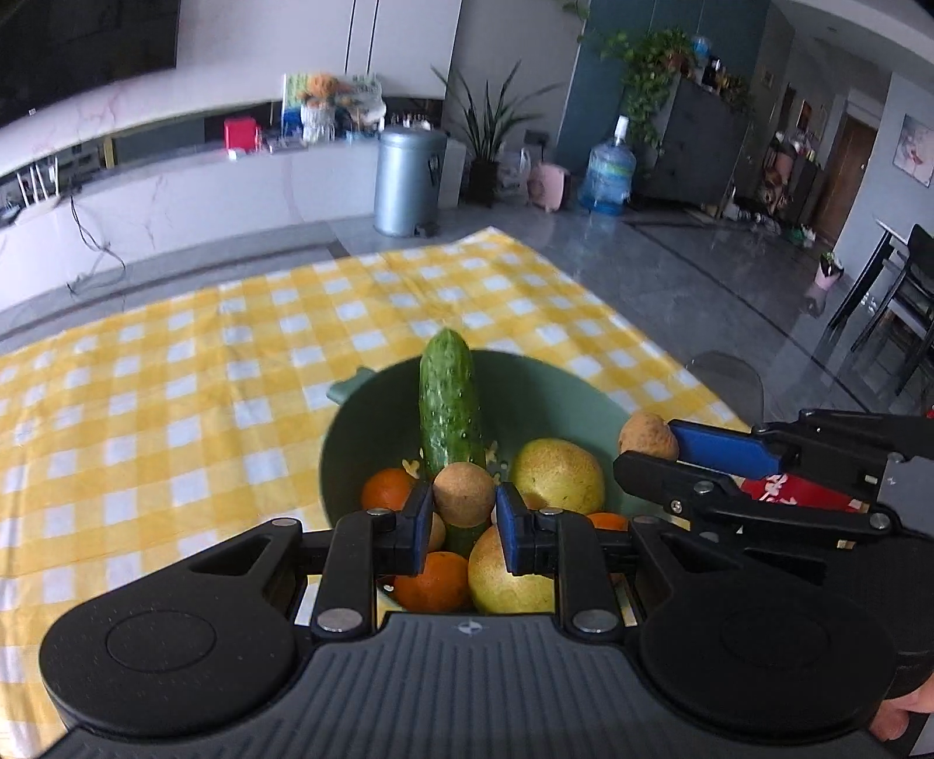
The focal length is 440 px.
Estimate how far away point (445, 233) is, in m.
1.653
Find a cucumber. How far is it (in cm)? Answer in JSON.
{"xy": [449, 401], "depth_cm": 25.4}
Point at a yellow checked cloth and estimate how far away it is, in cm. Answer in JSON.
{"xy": [157, 431], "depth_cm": 29.1}
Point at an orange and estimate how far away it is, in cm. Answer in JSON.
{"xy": [439, 591], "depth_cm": 19.6}
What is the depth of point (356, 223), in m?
1.605
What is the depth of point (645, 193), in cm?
238.9
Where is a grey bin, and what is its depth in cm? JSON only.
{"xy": [410, 164], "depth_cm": 138.5}
